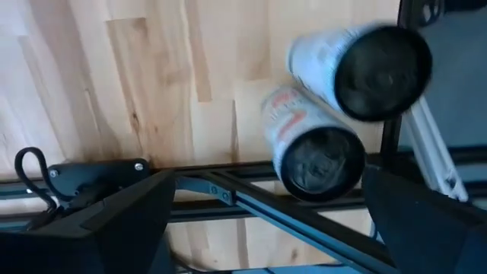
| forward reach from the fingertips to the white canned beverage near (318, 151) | 2.0 in |
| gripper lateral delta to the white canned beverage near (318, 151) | 1.5 in to the right |
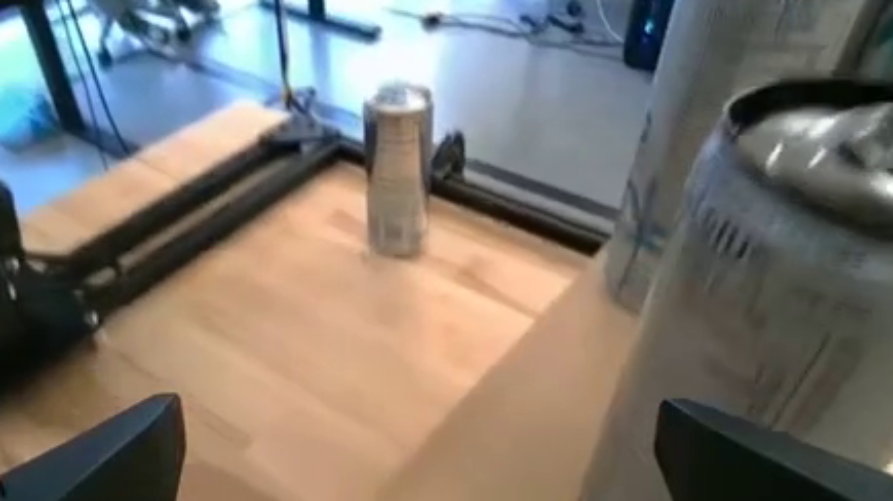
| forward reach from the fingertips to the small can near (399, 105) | 16.6 in |
